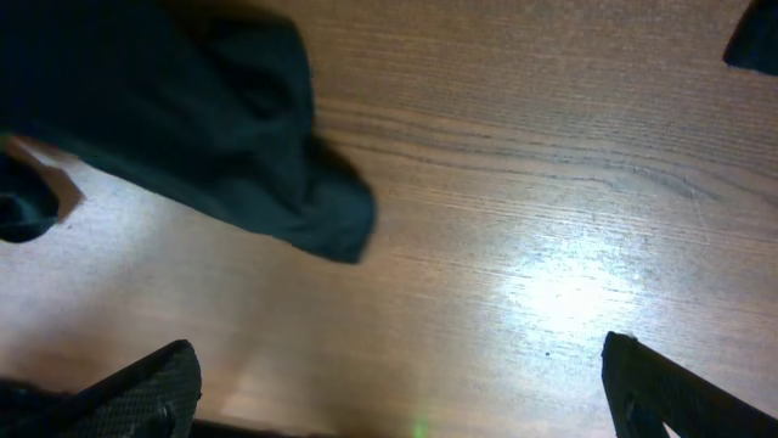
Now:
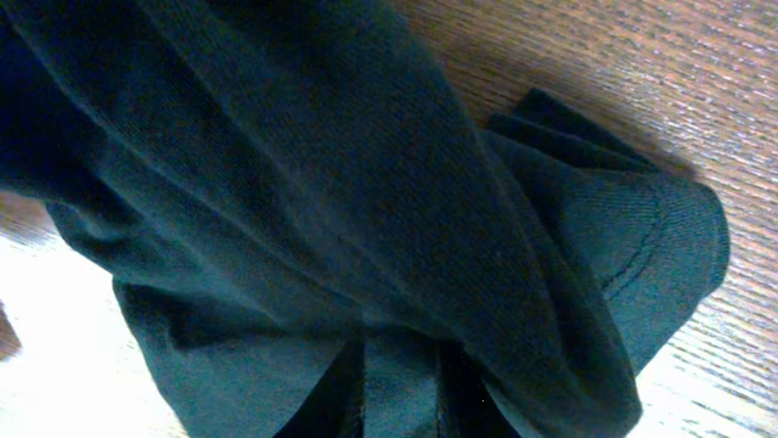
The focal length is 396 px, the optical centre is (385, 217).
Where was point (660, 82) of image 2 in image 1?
out of view
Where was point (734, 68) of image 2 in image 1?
out of view
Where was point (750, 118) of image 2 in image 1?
out of view
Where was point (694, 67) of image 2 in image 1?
out of view
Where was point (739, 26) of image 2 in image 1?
out of view
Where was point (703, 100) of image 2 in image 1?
out of view
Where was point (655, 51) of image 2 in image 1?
out of view
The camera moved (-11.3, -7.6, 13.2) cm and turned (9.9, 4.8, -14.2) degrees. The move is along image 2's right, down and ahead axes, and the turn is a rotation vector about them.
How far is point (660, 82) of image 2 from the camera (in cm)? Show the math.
Match in image 1: out of view, so can't triangulate
Estimated depth: about 8.9 cm
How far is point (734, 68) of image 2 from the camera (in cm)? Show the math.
Match in image 1: out of view, so can't triangulate
Estimated depth: about 8.7 cm
